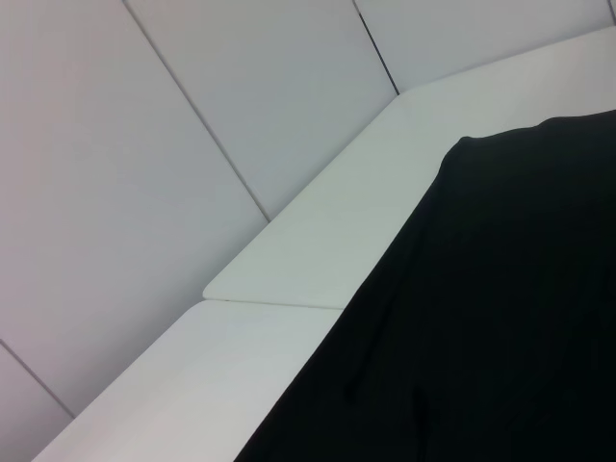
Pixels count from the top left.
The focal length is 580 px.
lens-to-surface at x=337, y=396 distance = 47.3 centimetres
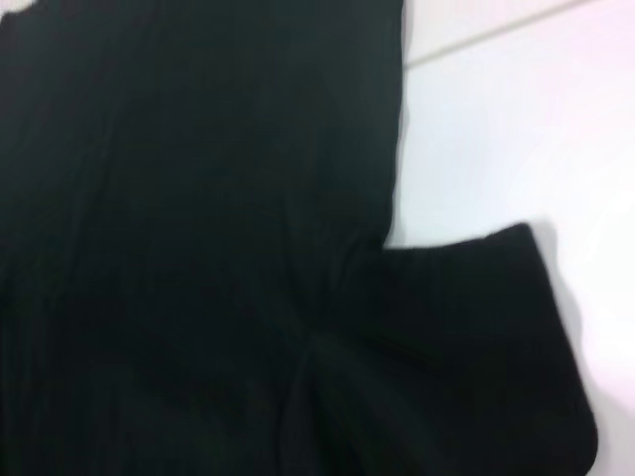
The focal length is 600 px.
lens-to-surface at x=318, y=293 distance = 30.5 centimetres
